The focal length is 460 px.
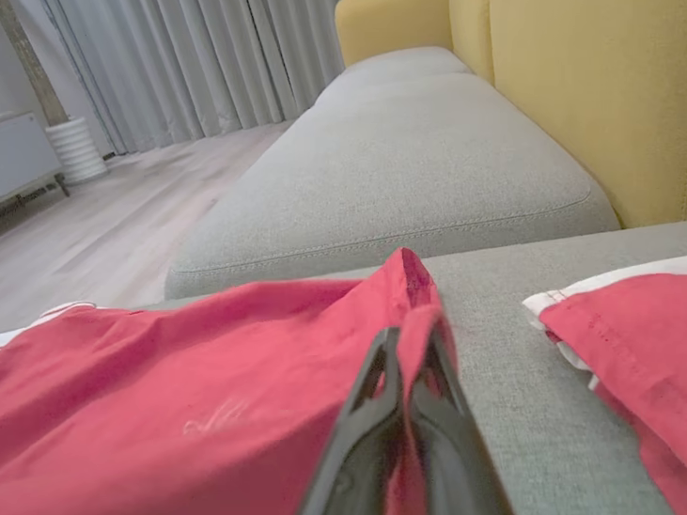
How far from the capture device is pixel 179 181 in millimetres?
2571

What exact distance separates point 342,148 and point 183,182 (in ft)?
6.50

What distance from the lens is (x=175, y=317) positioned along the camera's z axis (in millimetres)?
293

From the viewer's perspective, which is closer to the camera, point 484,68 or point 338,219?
point 338,219

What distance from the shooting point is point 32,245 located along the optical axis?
7.075 ft

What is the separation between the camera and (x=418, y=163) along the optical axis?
60.9 centimetres

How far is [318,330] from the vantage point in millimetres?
261

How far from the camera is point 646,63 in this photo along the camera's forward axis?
434 millimetres

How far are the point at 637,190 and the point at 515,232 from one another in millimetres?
140

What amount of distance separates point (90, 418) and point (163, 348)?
5.9 cm

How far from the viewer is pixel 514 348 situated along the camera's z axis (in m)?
0.22

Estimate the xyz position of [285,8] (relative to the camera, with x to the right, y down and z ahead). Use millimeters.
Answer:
(-372, -1638, 3297)

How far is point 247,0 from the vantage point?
10.837 ft

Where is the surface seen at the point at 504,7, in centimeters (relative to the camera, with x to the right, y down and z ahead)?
(38.2, -59.2, 111.6)

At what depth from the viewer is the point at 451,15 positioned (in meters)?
2.29

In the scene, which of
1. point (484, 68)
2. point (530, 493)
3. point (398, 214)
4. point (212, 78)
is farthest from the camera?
point (212, 78)

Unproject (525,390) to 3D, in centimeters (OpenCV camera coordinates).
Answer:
(8.1, 5.9, 19.5)

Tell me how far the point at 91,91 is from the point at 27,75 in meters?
0.69

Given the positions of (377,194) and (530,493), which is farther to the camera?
(377,194)

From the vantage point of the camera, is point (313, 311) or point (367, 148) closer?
point (313, 311)

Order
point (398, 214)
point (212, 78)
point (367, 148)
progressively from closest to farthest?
point (398, 214)
point (367, 148)
point (212, 78)

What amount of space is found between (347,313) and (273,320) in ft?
0.16

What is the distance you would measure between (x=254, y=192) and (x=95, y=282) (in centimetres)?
112.2
